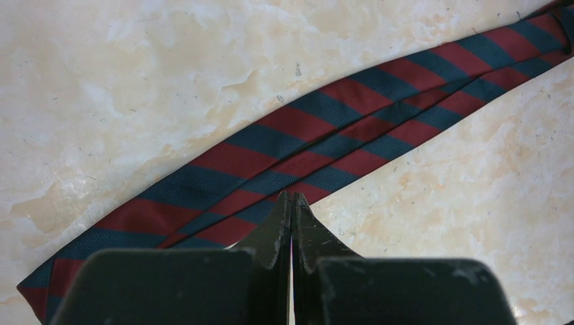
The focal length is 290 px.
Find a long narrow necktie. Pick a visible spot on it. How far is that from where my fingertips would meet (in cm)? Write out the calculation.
Where the fingertips would meet: pixel (291, 200), depth ≈ 14.9 cm
Long narrow necktie: pixel (359, 122), depth ≈ 23.3 cm
Ahead = object depth − fingertip depth = 23.3 − 14.9 = 8.4 cm
Right of the fingertips ≈ 5.4 cm
Down from the fingertips ≈ -5.1 cm
Straight-line distance = √(ahead² + right² + down²) = √(8.4² + 5.4² + (-5.1)²) = 11.2 cm
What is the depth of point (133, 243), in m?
0.193
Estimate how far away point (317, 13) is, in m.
0.219
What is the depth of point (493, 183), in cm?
28.1
